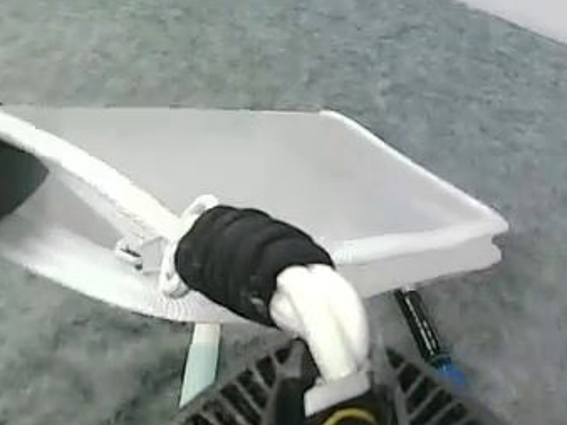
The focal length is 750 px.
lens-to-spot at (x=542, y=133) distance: 42.8 centimetres
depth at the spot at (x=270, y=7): 50.7 centimetres
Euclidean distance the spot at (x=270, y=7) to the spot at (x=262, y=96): 9.2 centimetres
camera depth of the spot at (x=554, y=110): 44.4 centimetres
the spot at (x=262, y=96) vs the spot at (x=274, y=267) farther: the spot at (x=262, y=96)
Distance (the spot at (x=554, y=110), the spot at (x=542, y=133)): 2.6 centimetres
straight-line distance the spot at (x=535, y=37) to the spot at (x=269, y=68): 18.4 centimetres
